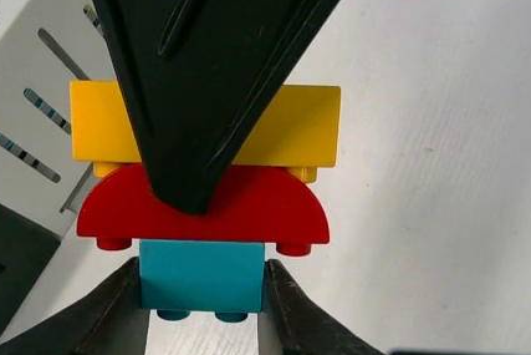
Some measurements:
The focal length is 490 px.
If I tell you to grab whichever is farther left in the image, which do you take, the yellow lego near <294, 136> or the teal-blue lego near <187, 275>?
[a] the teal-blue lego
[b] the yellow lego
[a]
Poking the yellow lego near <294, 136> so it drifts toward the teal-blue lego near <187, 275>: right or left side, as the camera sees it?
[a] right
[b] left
[a]
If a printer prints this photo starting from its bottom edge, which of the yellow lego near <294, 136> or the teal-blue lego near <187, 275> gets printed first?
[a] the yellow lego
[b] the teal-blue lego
[b]
